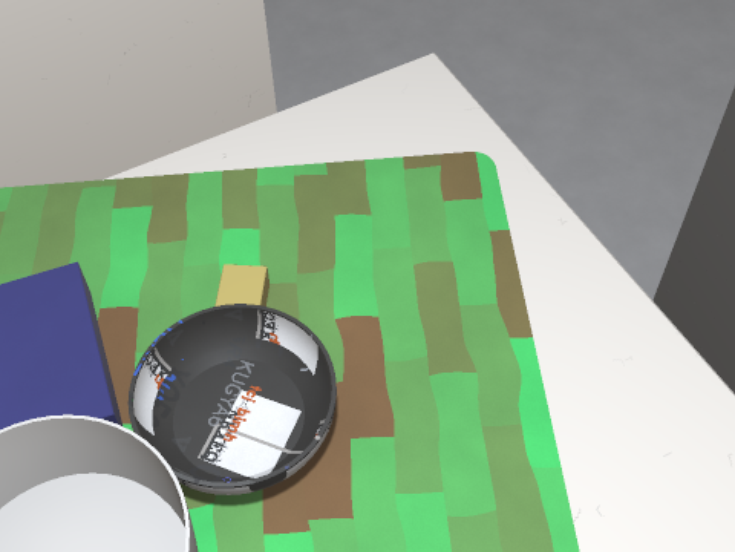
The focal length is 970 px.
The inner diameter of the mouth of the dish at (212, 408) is 9.0 centimetres.
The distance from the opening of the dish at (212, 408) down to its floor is 2.5 centimetres.
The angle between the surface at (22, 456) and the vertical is 3 deg.
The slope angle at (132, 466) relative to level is 85 deg.
